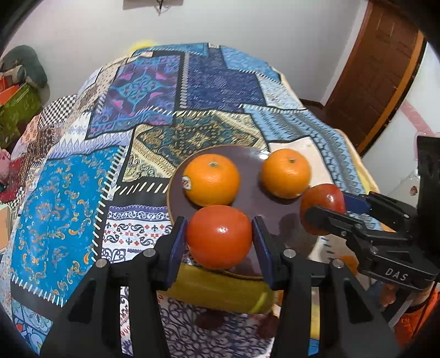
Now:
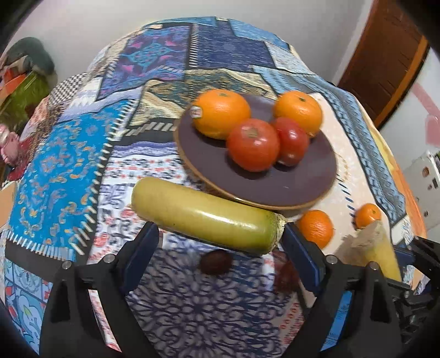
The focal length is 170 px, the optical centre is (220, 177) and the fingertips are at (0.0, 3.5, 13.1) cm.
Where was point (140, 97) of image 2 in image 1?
[130, 144]
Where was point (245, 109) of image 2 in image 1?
[234, 179]
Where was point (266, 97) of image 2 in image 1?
[255, 148]
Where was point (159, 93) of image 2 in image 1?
[148, 142]
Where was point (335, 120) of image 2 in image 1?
[323, 167]
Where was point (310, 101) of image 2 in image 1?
[299, 161]
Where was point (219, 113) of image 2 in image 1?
[208, 186]
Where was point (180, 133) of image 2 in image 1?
[171, 200]
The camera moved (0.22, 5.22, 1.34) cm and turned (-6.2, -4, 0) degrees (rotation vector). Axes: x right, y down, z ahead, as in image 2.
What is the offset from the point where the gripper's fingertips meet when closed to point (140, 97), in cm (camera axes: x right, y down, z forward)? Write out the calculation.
Match in image 1: (130, 144)
Lens distortion: too large to triangulate
Depth ≈ 23.2 cm
Right of the camera ≈ -13.1 cm
Down from the camera ≈ -13.2 cm
From the fingertips = (right, down, depth) - fingertips = (-13.1, -13.2, 23.2) - (0.0, 3.5, 13.1) = (-13.1, -16.7, 10.1) cm
If I closed now, would that point be between the fingertips? no
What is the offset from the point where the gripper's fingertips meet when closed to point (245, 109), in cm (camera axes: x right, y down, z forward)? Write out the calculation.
Match in image 1: (234, 179)
Lens distortion: too large to triangulate
Depth ≈ 16.5 cm
Right of the camera ≈ 2.6 cm
Down from the camera ≈ -7.1 cm
From the fingertips = (right, down, depth) - fingertips = (2.6, -7.1, 16.5) - (0.0, 3.5, 13.1) = (2.6, -10.6, 3.4) cm
If I closed now, would that point be between the fingertips? no
